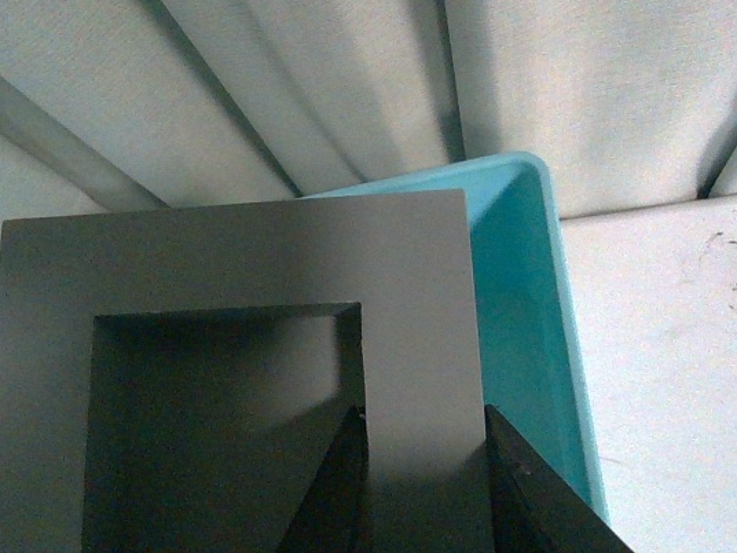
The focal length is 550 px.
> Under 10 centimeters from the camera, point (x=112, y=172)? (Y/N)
N
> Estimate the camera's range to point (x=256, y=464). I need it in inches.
4.0 inches
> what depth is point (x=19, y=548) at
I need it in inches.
3.3 inches
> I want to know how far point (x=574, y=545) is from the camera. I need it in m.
0.066 meters
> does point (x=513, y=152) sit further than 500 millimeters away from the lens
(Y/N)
N
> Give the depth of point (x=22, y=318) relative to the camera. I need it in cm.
9.3 centimeters
